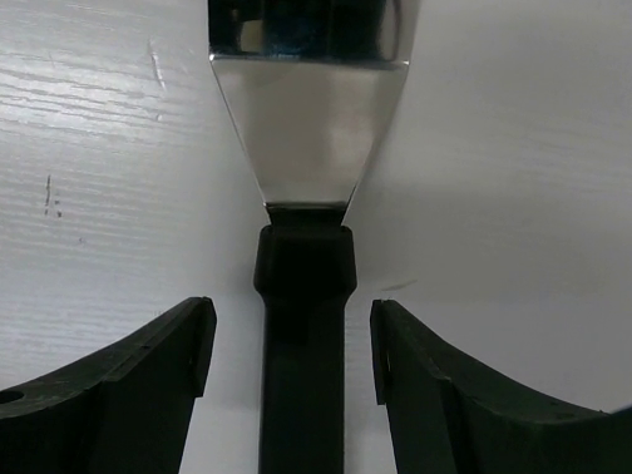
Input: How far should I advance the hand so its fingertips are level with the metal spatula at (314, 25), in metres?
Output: 0.062 m
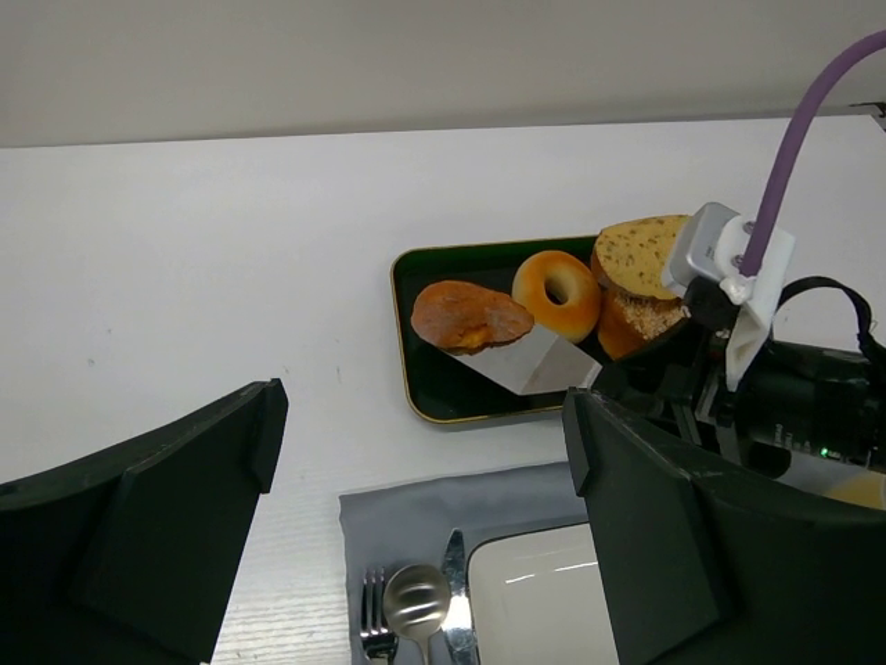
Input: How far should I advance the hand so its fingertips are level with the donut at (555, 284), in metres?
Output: 0.276 m
